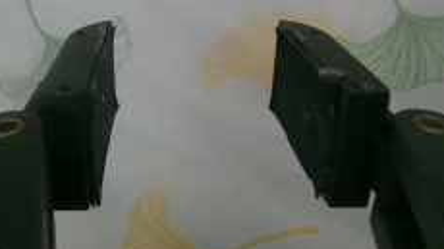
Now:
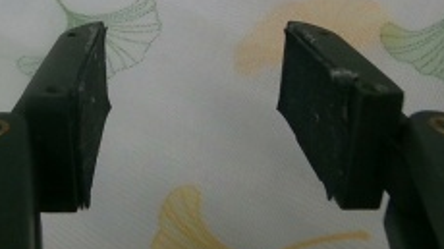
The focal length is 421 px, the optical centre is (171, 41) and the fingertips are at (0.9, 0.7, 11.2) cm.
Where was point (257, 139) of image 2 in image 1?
[220, 148]
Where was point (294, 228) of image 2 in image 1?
[252, 227]
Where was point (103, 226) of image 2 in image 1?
[78, 232]
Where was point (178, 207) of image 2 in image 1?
[146, 211]
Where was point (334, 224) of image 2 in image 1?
[287, 222]
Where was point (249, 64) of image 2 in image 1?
[213, 80]
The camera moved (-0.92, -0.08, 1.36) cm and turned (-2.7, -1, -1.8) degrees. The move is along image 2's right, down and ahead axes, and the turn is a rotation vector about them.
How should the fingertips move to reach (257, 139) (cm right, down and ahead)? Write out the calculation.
Same point in image 1: (220, 148)
Lens distortion: small
Corrected for the turn = (220, 148) rotated by (2.7, 1, 1.8) degrees = (224, 129)
Parallax in x = 224 - 257 = -33 px
Pixels from centre = 224 - 171 = 53 px
Depth = (focal length * move right - pixels from centre * move ahead) / parallax = (421 * (-0.92) - 53 * 1.36) / (-33) = (-387.32 - 72.08) / (-33) = -459.4 / (-33) = 13.9 cm
Right of the camera = (x - centre x) * depth / focal length = (257 - 171) * 13.9 / 421 = 2.8 cm
Down from the camera = (y - centre y) * depth / focal length = (139 - 41) * 13.9 / 421 = 3.2 cm
From the fingertips = (right, down, depth) - fingertips = (2.8, 3.2, 13.9) - (0.9, 0.7, 11.2) = (1.9, 2.5, 2.7) cm
Would the fingertips close on that exact spot? no
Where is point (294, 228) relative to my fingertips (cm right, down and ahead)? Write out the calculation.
Same point in image 1: (252, 227)
Lens distortion: small
Corrected for the turn = (252, 227) rotated by (2.7, 1, 1.8) degrees = (252, 207)
Parallax in x = 252 - 294 = -42 px
Pixels from centre = 252 - 171 = 81 px
Depth = (focal length * move right - pixels from centre * move ahead) / parallax = (421 * (-0.92) - 81 * 1.36) / (-42) = (-387.32 - 110.16) / (-42) = -497.48 / (-42) = 11.8 cm
Right of the camera = (x - centre x) * depth / focal length = (294 - 171) * 11.8 / 421 = 3.4 cm
Down from the camera = (y - centre y) * depth / focal length = (228 - 41) * 11.8 / 421 = 5.2 cm
From the fingertips = (right, down, depth) - fingertips = (3.4, 5.2, 11.8) - (0.9, 0.7, 11.2) = (2.5, 4.5, 0.6) cm
Would the fingertips close on that exact spot? no
